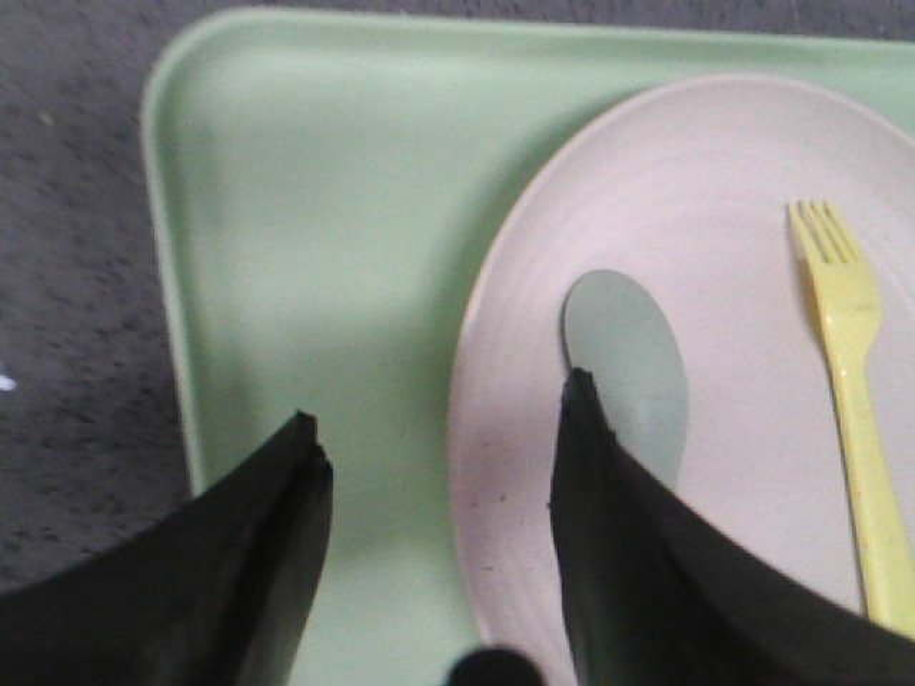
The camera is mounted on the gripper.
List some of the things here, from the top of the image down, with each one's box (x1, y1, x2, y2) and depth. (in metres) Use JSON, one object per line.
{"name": "green tray", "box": [143, 10, 915, 686], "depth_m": 0.198}
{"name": "pink plate", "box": [449, 74, 915, 686], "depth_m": 0.232}
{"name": "yellow fork", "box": [789, 203, 915, 639], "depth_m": 0.252}
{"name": "green spoon", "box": [563, 270, 688, 489], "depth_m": 0.209}

